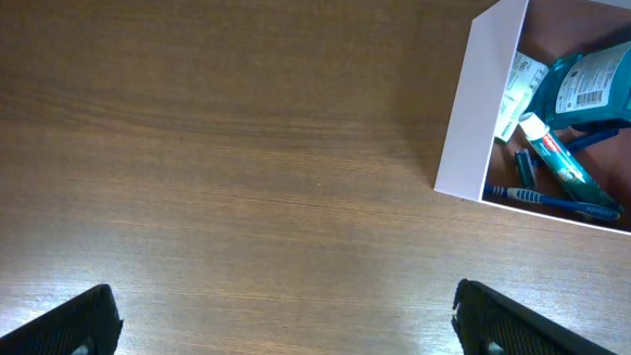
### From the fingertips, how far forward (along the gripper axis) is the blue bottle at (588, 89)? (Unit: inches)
About 9.5 in.

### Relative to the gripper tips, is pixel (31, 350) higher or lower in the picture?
Lower.

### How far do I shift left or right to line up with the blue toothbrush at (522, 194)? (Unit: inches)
9.8 in right.

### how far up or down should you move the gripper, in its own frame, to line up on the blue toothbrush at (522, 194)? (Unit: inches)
4.3 in down.

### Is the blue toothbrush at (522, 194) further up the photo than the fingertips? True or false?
True.

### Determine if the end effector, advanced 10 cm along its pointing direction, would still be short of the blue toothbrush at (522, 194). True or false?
True.

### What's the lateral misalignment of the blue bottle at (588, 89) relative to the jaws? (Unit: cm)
26.2 cm right.

